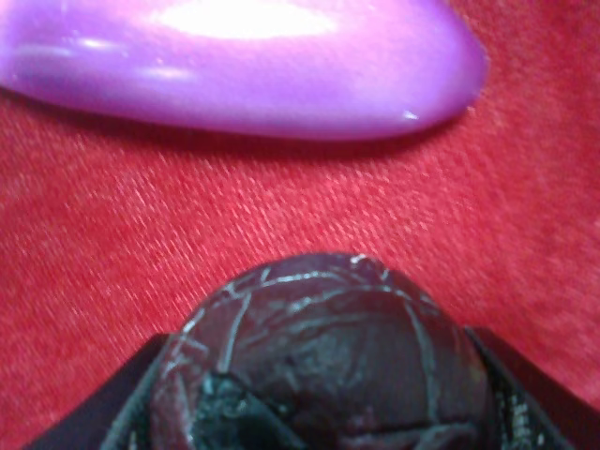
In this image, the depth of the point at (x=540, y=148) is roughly 19 cm.
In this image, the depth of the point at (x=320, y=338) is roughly 8 cm.
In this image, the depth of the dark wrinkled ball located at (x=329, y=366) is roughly 8 cm.
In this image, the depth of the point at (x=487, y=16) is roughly 18 cm.
